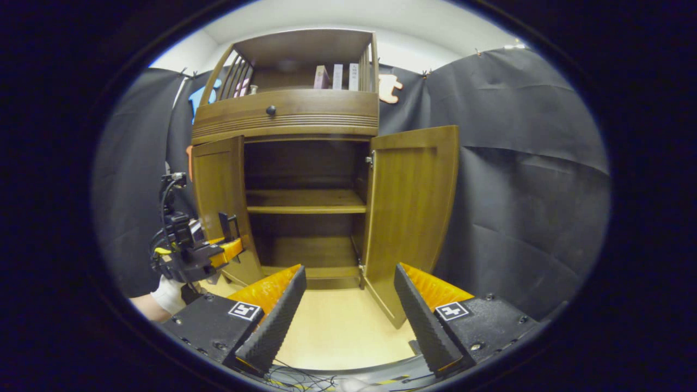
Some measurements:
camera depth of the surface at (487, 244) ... 63.2 centimeters.
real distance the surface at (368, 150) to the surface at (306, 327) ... 64.0 centimeters.
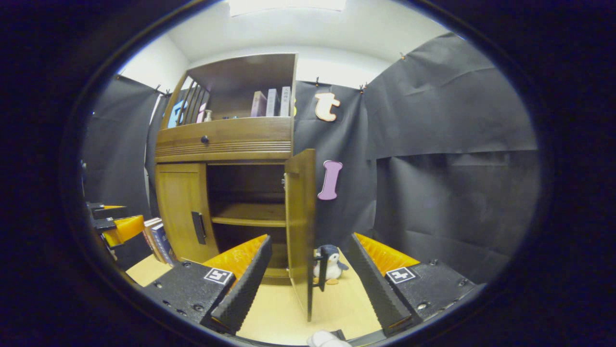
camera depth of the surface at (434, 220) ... 49.9 centimeters.
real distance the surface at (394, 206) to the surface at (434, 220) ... 31.6 centimeters.
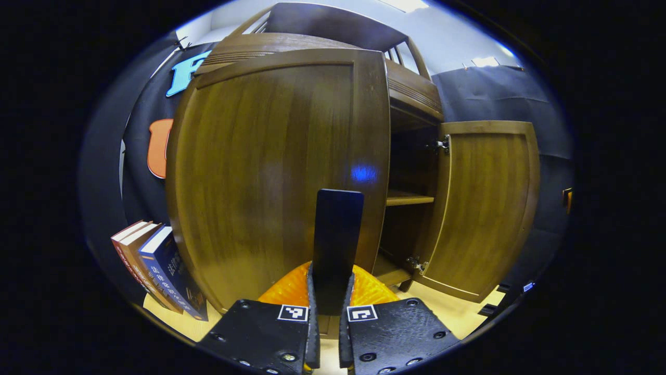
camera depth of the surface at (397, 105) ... 28.2 centimeters.
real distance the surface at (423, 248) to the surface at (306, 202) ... 41.8 centimeters.
